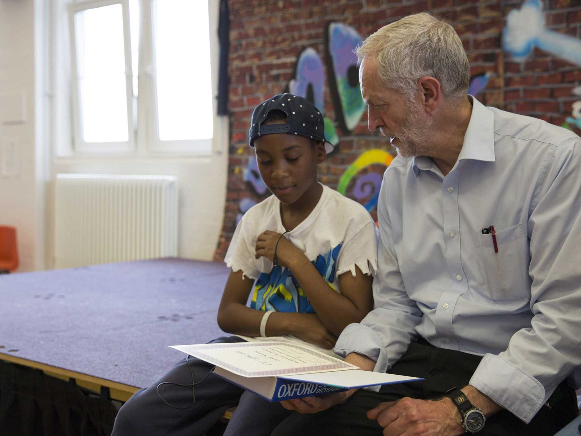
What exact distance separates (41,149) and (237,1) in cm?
244

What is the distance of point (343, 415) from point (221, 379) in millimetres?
398

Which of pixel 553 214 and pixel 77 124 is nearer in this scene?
pixel 553 214

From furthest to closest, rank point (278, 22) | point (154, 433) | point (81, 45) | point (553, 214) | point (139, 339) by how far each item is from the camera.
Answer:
point (81, 45), point (278, 22), point (139, 339), point (154, 433), point (553, 214)

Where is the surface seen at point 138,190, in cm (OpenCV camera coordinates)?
(-123, -22, 478)

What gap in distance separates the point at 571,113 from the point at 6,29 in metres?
4.98

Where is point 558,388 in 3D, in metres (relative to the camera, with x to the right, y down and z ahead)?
(0.57, 0.37, 1.27)

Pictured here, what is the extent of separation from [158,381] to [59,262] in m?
4.36

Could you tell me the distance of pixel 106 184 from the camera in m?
4.98

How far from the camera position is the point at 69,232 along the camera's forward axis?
532 cm

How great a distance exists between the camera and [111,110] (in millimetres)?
5358

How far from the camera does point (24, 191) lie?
558 cm

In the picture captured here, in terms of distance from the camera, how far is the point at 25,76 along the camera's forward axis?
549 cm

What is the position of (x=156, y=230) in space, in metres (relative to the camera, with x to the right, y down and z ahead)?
(-1.07, 0.10, 4.73)

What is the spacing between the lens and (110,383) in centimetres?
186

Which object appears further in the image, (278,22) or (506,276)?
(278,22)

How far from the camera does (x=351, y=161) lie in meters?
3.95

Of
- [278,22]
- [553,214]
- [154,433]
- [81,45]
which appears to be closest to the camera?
[553,214]

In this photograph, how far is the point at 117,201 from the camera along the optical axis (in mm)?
4921

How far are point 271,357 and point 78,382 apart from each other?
112 centimetres

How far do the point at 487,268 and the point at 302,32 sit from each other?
3.17 meters

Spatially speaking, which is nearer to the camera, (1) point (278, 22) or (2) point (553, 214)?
(2) point (553, 214)

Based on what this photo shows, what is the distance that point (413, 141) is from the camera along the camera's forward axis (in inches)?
53.7
